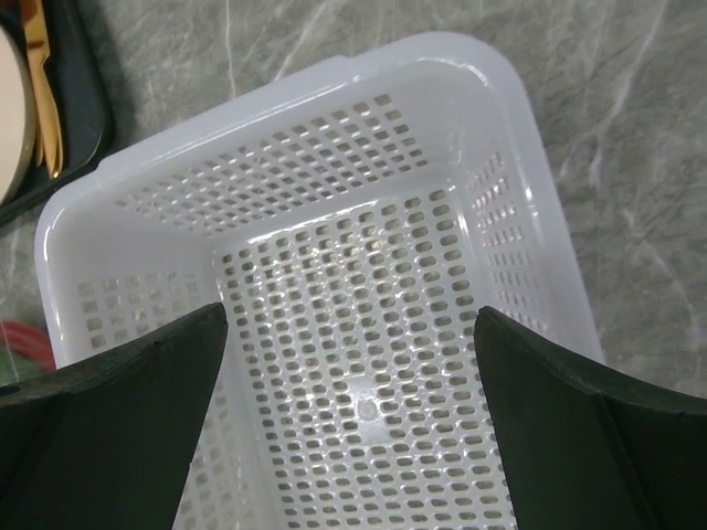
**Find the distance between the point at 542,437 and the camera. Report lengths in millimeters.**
92 millimeters

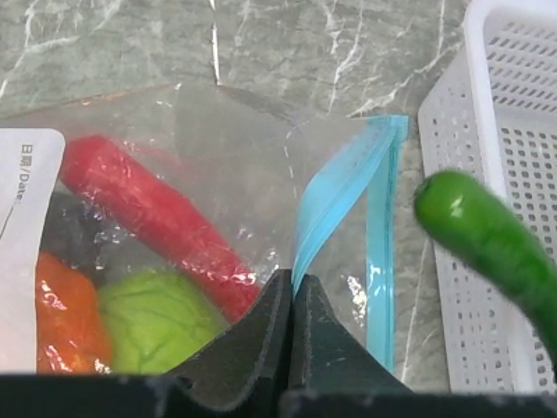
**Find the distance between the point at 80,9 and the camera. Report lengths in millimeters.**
333 millimeters

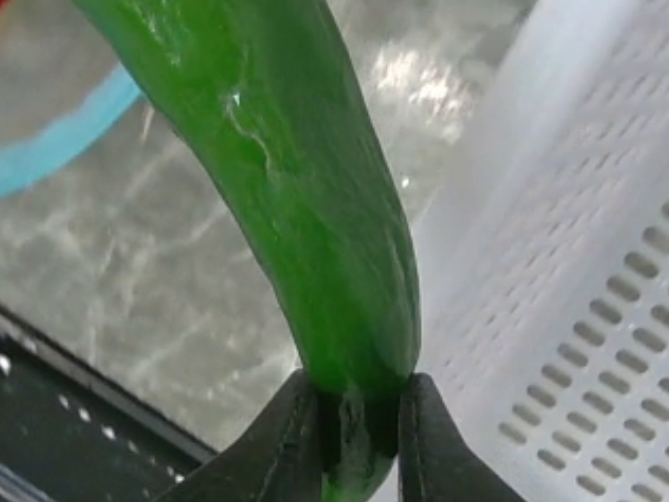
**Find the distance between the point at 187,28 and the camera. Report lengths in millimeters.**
102 millimeters

